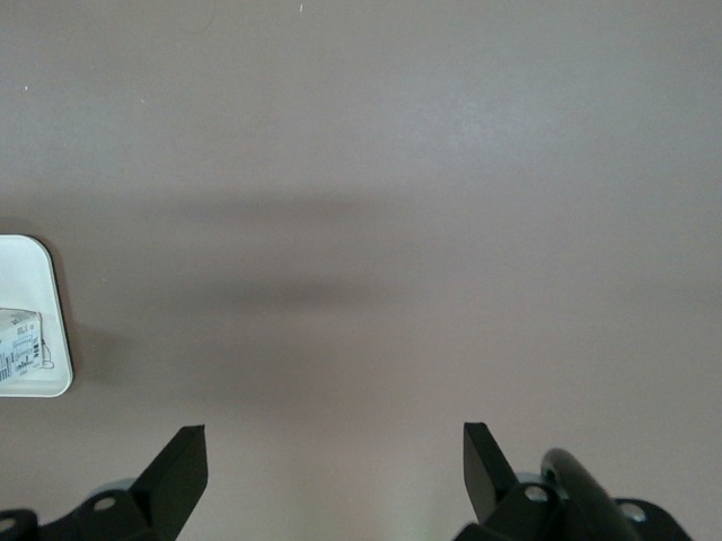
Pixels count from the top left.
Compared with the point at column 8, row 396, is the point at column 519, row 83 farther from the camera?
no

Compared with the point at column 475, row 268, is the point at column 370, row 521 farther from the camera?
yes

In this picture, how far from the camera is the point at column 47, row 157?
505mm from the camera.

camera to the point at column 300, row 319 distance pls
534mm, roughly.

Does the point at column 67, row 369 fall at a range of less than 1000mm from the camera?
yes

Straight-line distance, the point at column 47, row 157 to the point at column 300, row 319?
Approximately 351mm.

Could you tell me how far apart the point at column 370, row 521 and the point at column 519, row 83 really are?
Approximately 584mm.

